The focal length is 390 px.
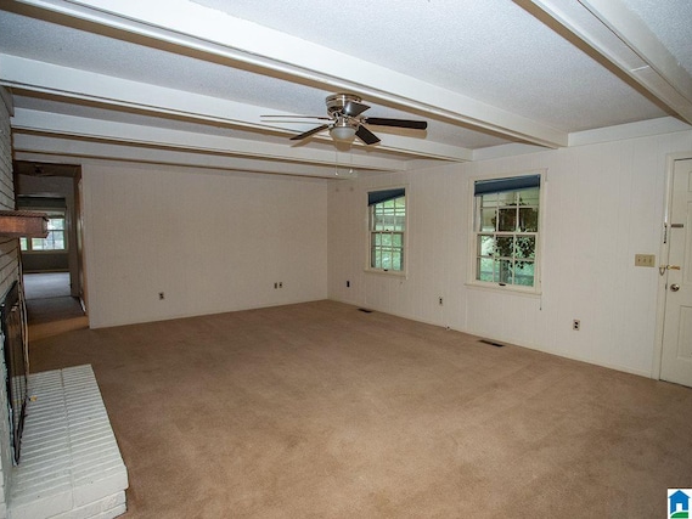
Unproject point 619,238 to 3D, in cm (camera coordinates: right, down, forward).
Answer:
(274, -21, 380)

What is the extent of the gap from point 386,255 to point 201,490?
4.84 m

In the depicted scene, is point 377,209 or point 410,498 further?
point 377,209

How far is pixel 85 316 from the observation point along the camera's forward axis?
6.42 meters

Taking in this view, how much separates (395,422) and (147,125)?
3626mm

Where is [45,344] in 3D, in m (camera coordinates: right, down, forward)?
(-3.72, 1.06, 4.91)

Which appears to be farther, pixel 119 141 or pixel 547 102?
pixel 119 141

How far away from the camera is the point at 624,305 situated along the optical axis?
12.5 feet

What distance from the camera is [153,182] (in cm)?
601

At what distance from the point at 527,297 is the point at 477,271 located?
2.48ft

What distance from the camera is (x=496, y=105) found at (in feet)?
10.2

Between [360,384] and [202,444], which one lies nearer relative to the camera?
[202,444]

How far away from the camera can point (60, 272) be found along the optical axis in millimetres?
12367

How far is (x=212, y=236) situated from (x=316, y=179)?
221 centimetres

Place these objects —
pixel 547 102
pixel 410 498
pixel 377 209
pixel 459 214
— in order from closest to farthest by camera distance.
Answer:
pixel 410 498 → pixel 547 102 → pixel 459 214 → pixel 377 209

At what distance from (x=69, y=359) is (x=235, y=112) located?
133 inches

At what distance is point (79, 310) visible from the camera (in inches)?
270

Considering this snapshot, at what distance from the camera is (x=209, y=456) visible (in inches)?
98.5

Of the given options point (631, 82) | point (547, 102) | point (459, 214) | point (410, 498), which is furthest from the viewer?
point (459, 214)

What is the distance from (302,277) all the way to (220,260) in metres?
1.61

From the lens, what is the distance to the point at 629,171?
3709mm

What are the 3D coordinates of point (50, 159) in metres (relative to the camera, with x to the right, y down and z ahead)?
(-3.92, -1.33, 5.27)

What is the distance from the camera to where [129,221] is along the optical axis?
5.87 metres
